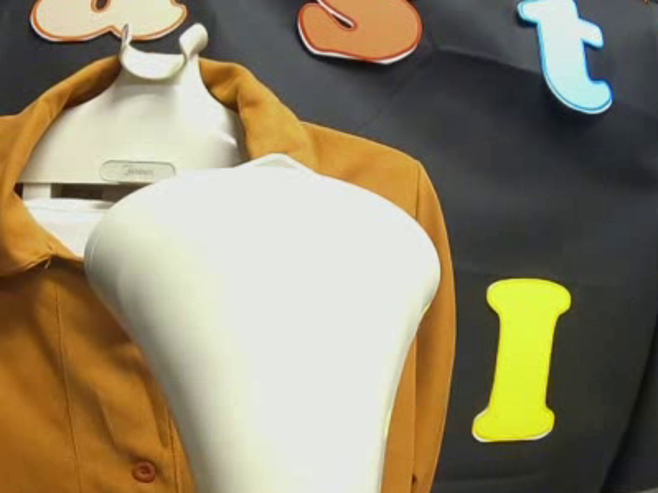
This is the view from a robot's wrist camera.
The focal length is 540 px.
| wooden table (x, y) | No wooden table visible |
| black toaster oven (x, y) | Can't see any black toaster oven |
| garment steamer (x, y) | (269, 385) |
| lens-to-point (188, 142) distance | 34 cm |
| jacket in view | Yes |
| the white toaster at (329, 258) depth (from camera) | White toaster not found |
